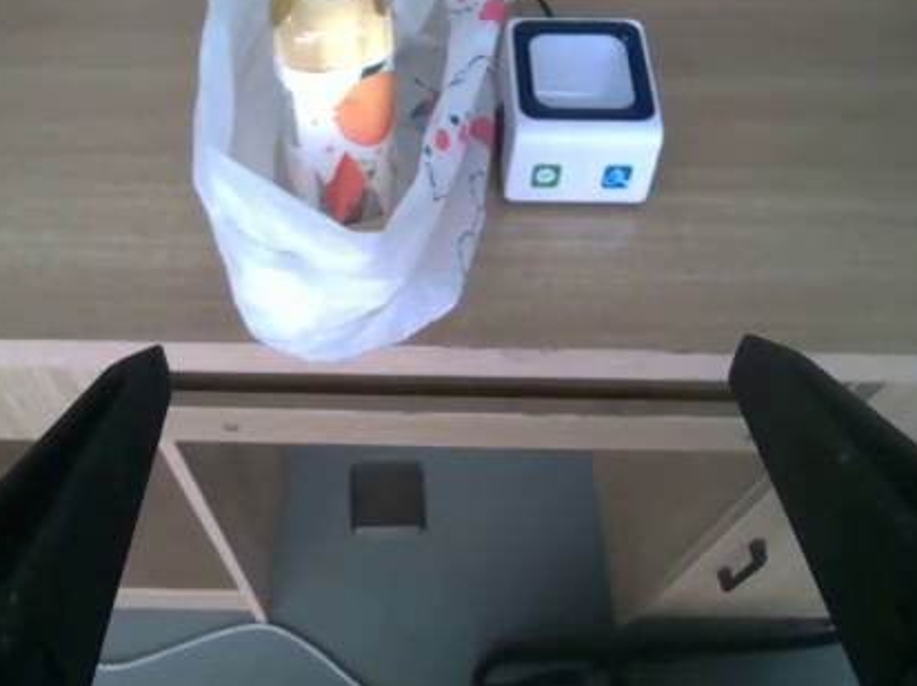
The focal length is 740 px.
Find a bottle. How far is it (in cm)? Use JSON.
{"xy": [331, 21], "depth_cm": 34.9}
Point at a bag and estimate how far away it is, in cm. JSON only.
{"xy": [338, 287], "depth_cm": 34.7}
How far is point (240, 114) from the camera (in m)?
0.393
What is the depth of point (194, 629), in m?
1.040
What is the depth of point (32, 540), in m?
0.090
